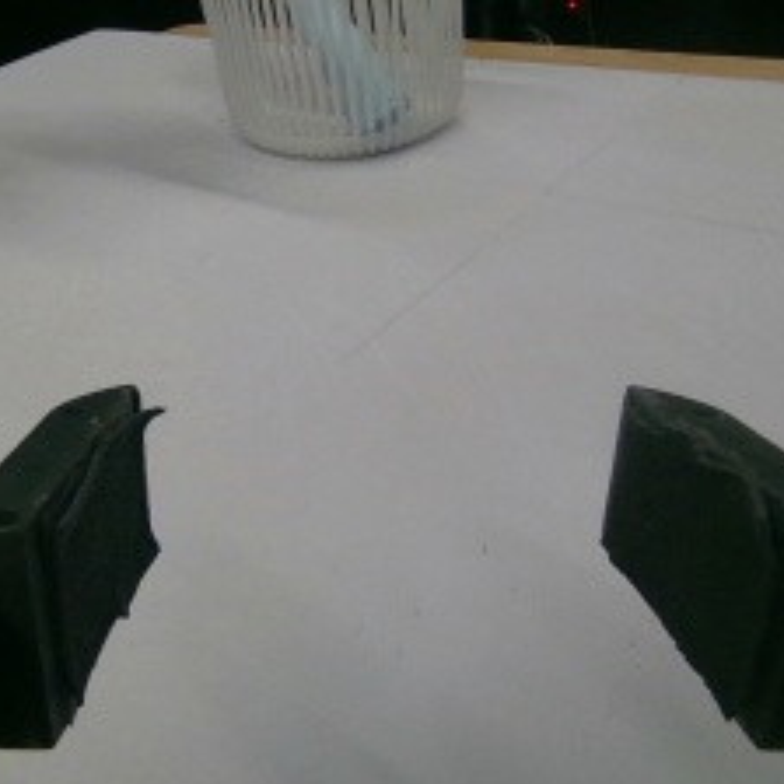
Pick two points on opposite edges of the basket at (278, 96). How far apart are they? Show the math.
Real size ≈ 11.6 cm
Opposite edges: (222, 80), (460, 80)
Size in pixels = 460 − 222 = 238 px
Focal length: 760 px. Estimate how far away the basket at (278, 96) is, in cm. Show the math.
Depth = focal length × real size ÷ size in pixels = 760 × 11.6 ÷ 238 = 37.0 cm
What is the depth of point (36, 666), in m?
0.072
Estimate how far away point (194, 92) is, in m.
0.479
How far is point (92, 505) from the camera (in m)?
0.081
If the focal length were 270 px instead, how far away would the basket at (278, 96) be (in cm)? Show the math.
Depth = focal length × real size ÷ size in pixels = 270 × 11.6 ÷ 238 = 13.2 cm
